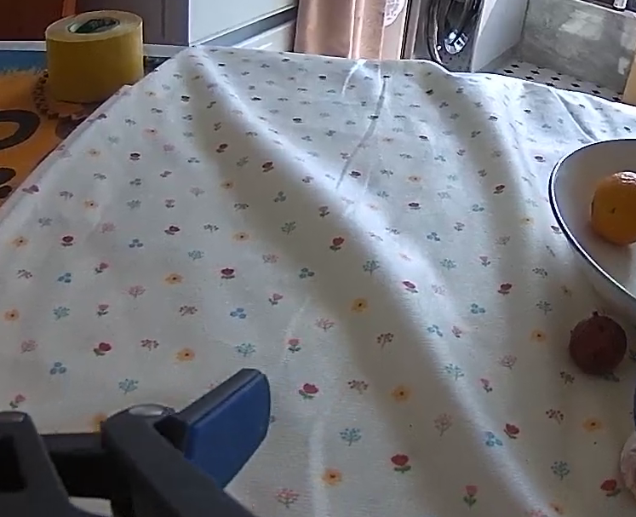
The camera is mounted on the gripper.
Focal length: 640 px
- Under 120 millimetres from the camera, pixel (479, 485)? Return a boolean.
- False
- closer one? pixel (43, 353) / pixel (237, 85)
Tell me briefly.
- Pixel (43, 353), it seems.
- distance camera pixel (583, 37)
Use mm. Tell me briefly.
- Around 2584 millimetres.
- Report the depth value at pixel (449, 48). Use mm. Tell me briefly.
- 1930 millimetres, roughly.
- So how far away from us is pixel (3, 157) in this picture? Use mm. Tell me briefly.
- Close to 387 millimetres.
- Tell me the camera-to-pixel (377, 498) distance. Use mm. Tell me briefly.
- Somewhere near 212 millimetres.
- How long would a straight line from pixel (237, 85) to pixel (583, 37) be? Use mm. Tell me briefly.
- approx 2598 millimetres
